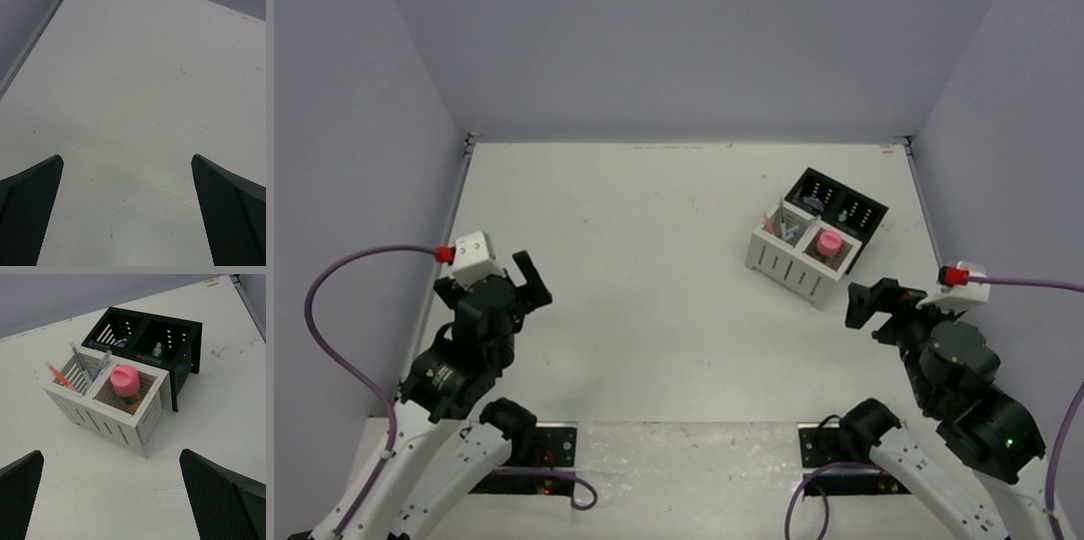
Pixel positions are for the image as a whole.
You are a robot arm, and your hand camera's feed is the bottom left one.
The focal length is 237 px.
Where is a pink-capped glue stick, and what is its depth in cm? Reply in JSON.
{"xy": [125, 382], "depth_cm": 34.3}
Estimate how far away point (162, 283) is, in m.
0.669
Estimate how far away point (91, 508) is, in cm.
42.1
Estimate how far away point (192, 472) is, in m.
0.126
